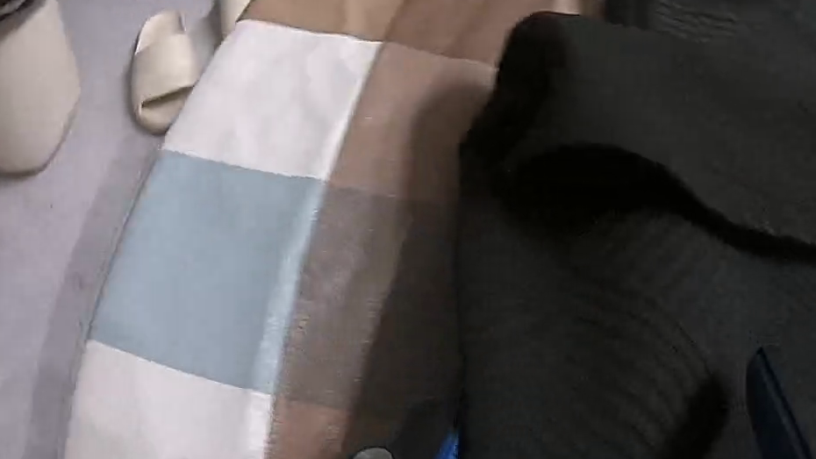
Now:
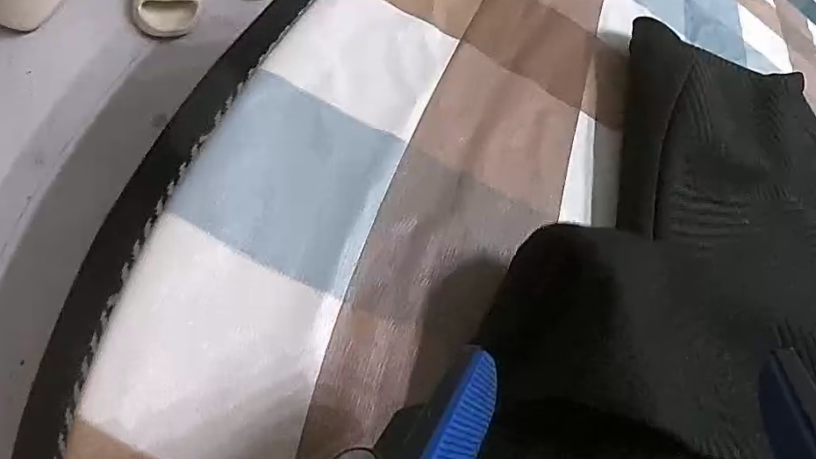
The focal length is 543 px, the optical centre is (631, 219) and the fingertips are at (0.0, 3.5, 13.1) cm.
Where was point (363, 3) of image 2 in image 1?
[264, 40]
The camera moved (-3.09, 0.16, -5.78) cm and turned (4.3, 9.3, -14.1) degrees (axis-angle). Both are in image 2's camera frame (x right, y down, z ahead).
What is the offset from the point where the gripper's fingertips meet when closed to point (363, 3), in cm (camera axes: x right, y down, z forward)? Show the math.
In image 1: (264, 40)
Lens distortion: too large to triangulate
Depth ≈ 21.1 cm
Right of the camera ≈ -12.2 cm
Down from the camera ≈ -9.8 cm
Offset = (right, down, depth) - fingertips = (-12.2, -9.8, 21.1) - (0.0, 3.5, 13.1) = (-12.2, -13.3, 8.0) cm
Between the fingers? no
